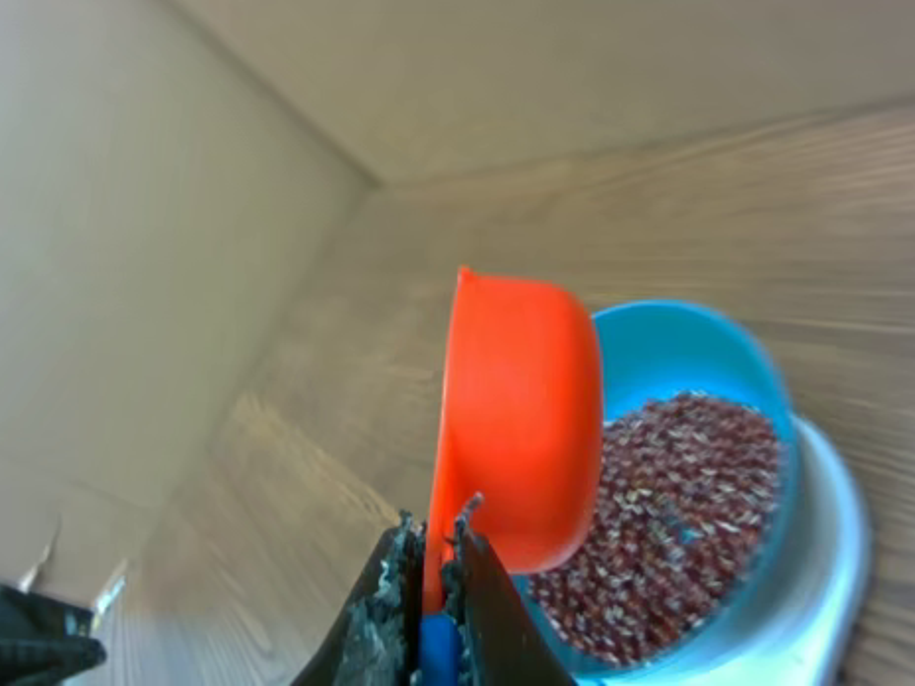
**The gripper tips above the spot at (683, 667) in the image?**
yes

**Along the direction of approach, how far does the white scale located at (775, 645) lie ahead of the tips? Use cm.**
about 10.6cm

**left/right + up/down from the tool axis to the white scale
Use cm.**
right: 12.8cm, down: 14.8cm

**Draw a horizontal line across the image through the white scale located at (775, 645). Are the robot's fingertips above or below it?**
above

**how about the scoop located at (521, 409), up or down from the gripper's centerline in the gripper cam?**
up

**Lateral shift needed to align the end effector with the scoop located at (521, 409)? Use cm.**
right: 1.2cm

